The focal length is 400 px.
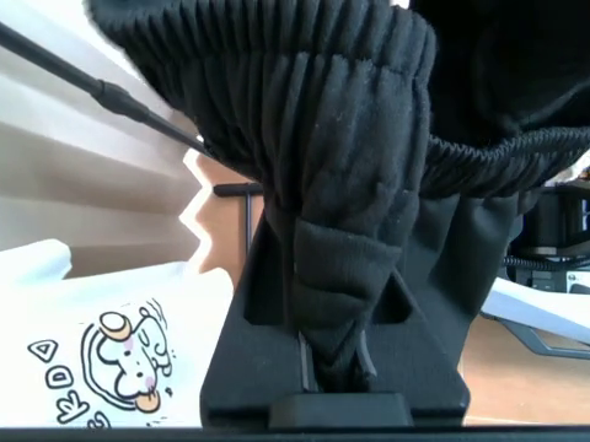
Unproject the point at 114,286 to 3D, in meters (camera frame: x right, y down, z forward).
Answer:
(-0.333, 0.122, 0.729)

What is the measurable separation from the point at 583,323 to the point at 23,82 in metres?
1.157

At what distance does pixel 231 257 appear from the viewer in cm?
133.8

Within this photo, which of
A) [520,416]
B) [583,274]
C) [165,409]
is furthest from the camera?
[520,416]

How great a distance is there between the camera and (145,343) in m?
0.627

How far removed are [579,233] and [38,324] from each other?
967 mm

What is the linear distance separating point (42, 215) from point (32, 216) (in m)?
0.024

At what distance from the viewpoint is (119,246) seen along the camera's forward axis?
940 mm

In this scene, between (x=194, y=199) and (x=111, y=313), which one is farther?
(x=194, y=199)

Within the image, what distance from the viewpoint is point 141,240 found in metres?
1.048

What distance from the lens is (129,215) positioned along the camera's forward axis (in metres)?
1.039

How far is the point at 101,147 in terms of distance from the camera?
87.0 centimetres

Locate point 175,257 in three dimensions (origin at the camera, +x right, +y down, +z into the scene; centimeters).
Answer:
(-35.4, 10.6, 117.2)

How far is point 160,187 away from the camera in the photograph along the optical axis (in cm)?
112.1

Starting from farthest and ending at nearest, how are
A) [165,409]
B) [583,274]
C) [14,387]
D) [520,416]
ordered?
[520,416], [583,274], [165,409], [14,387]

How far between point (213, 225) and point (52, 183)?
2.069 ft

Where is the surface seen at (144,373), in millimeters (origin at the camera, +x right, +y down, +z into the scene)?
(-220, 223, 575)

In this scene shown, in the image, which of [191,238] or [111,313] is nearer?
[111,313]

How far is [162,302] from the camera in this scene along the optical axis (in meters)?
0.741

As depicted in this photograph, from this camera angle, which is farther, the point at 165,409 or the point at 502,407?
the point at 502,407

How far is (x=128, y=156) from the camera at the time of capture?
0.959 m

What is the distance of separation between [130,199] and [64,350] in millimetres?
592

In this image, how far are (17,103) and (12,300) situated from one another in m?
0.371
